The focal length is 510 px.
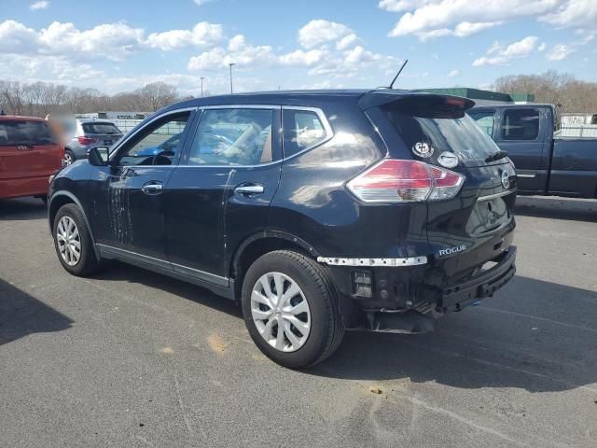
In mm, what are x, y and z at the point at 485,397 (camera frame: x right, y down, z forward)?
(1156, 1070, 3166)

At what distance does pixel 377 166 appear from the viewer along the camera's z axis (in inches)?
120

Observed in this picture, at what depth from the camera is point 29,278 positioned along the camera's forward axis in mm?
5367

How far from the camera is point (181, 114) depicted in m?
4.34

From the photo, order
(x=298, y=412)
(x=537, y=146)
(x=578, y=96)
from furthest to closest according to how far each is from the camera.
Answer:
(x=578, y=96)
(x=537, y=146)
(x=298, y=412)

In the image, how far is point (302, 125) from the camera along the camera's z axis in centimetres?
347

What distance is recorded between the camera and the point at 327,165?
127 inches

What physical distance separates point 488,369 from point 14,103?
119 ft

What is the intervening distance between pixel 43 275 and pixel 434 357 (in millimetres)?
4111

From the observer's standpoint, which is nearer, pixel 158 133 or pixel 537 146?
pixel 158 133

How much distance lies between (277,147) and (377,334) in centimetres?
173

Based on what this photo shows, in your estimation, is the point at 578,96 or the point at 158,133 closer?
the point at 158,133

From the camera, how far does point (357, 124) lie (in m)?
3.21

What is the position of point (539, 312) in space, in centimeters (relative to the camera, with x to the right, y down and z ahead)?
(216, 79, 459)

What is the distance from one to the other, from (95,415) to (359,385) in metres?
1.60

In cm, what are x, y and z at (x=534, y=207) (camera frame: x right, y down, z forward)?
(479, -33, 1041)

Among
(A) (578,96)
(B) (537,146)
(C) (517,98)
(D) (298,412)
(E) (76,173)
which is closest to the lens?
(D) (298,412)

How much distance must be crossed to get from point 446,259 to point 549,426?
3.52 ft

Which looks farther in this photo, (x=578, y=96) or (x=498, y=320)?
(x=578, y=96)

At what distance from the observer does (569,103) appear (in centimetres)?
7569

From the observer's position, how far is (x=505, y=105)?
9.51m

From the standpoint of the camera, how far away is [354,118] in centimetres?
323

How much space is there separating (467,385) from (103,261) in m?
3.79
